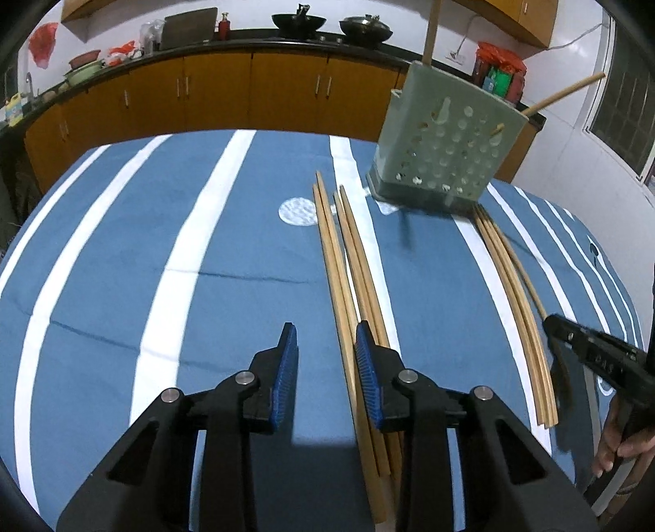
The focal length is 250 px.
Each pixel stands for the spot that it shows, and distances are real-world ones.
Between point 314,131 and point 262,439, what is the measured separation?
146.7cm

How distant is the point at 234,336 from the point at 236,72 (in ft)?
4.542

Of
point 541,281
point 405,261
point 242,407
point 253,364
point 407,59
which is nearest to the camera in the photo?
point 242,407

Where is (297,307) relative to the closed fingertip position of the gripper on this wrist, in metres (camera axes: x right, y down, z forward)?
(-0.018, -0.008, 0.027)

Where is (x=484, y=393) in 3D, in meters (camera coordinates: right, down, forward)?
(0.052, 0.042, 0.063)

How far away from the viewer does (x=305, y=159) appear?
278 mm

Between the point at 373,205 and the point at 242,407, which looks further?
the point at 373,205

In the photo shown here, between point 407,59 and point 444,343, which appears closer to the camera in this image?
point 444,343

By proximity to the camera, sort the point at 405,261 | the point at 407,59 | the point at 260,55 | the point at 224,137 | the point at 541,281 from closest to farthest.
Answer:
the point at 405,261
the point at 541,281
the point at 224,137
the point at 260,55
the point at 407,59

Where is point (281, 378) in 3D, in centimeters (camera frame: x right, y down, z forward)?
(-1.6, 4.0, 8.1)

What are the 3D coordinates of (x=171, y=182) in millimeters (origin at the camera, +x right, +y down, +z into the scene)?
(-162, -87, 217)

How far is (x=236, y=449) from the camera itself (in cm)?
4.8

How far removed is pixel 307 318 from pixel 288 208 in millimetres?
107

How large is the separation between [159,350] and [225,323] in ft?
0.154

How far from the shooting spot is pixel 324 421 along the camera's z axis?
0.116m

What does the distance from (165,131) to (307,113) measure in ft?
2.869

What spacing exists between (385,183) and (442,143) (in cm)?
7.0

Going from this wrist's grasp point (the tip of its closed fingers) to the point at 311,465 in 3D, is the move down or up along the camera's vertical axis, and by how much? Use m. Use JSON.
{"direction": "down", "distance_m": 0.067}

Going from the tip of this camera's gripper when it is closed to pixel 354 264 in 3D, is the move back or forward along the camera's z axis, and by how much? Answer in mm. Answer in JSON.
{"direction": "forward", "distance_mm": 53}

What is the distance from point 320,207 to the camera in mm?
222

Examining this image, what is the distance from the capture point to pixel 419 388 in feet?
0.236

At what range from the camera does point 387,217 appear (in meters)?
0.234

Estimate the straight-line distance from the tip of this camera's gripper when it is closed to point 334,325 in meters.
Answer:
0.024

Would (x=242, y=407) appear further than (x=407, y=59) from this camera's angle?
No

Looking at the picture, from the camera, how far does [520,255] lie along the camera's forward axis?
24.5cm

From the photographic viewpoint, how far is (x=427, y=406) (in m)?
0.063

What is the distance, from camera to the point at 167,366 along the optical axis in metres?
0.116
